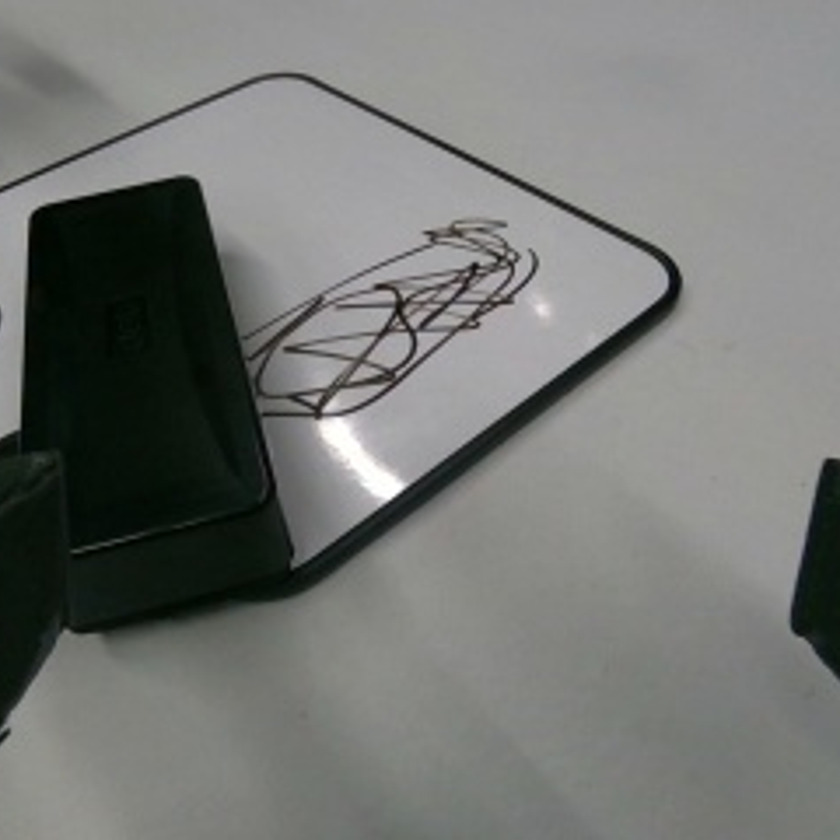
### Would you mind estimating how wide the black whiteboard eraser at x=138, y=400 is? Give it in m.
About 0.048m

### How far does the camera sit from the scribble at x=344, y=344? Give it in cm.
About 21.0cm

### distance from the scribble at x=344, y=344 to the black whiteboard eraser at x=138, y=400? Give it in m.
About 0.067m

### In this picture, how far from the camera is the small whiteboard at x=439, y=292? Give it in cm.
About 22.2cm

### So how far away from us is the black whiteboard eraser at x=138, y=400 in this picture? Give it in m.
About 0.161m

